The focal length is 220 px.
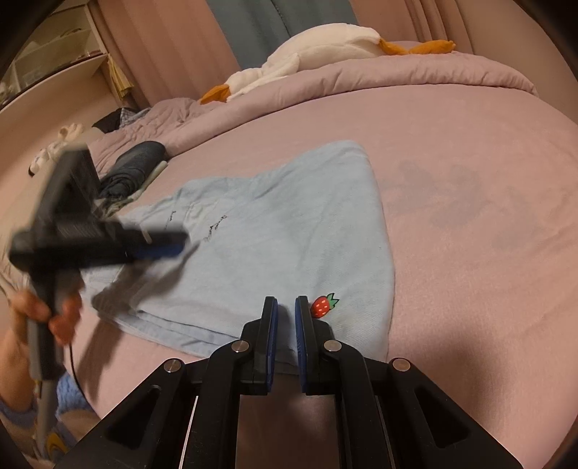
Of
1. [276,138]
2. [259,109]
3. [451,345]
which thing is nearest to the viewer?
[451,345]

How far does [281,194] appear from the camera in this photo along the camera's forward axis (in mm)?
178

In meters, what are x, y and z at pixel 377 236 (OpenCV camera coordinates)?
(0.050, -0.006, 0.118)

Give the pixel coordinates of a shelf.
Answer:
(54, 54)

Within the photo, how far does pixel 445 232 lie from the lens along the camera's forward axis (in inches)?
4.20

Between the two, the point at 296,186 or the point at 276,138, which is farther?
the point at 276,138

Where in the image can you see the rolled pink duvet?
[434,79]

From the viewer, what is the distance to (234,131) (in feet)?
1.558

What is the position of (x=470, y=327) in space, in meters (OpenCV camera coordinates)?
(0.083, 0.036, 0.071)

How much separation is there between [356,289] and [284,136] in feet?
0.936

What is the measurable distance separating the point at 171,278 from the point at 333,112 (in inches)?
13.44

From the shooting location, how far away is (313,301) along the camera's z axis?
111mm

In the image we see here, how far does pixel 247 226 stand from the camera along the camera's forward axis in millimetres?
171

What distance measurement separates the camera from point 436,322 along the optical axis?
0.081 meters

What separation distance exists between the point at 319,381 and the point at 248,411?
5.5cm

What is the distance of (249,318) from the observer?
11.9 cm

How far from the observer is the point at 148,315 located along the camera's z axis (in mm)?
149

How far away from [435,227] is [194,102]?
1.293m

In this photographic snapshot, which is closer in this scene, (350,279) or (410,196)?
(350,279)

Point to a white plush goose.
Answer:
(326, 47)
